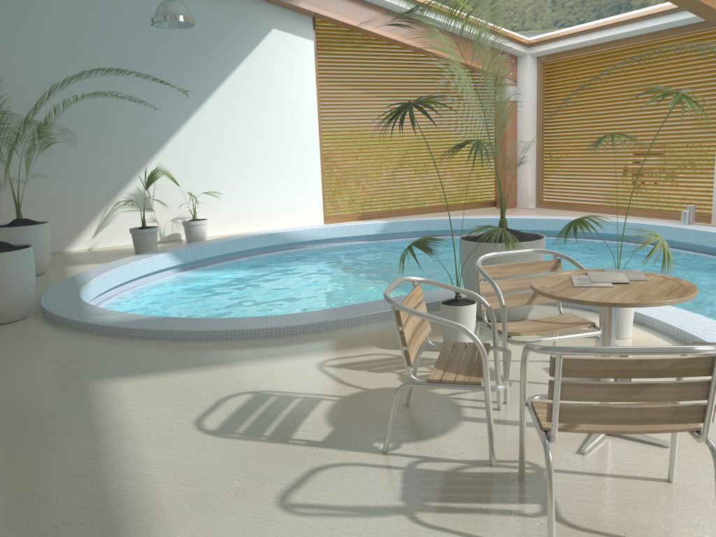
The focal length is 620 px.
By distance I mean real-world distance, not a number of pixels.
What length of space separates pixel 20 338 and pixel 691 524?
4.81 metres

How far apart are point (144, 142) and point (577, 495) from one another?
357 inches

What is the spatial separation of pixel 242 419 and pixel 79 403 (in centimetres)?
106

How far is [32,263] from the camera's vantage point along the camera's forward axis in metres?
5.57

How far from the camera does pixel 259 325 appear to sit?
475 centimetres

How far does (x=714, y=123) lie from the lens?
376 inches

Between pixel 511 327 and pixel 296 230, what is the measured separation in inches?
288

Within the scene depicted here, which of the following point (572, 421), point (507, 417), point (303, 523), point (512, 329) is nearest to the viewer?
point (572, 421)

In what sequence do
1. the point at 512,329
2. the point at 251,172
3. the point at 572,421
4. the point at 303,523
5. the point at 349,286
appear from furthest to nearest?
the point at 251,172 > the point at 349,286 > the point at 512,329 > the point at 303,523 > the point at 572,421

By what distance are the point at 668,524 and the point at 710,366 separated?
2.13 feet

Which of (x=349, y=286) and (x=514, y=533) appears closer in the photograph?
(x=514, y=533)

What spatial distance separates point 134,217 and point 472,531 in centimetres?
890

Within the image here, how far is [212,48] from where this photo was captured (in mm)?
10145

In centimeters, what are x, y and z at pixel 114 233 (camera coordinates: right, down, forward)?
(-389, -56, 989)

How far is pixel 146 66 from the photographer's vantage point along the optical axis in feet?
31.9

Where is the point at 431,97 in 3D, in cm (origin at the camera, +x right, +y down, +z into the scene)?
(44, -104, 376)

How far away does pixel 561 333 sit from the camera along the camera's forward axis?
447 cm

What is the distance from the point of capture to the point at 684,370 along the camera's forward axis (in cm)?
200

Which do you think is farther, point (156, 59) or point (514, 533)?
point (156, 59)

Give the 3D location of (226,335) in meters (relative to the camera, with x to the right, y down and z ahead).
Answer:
(-0.99, 0.50, 4.68)

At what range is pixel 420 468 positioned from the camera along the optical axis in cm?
270

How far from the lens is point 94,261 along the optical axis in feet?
28.4
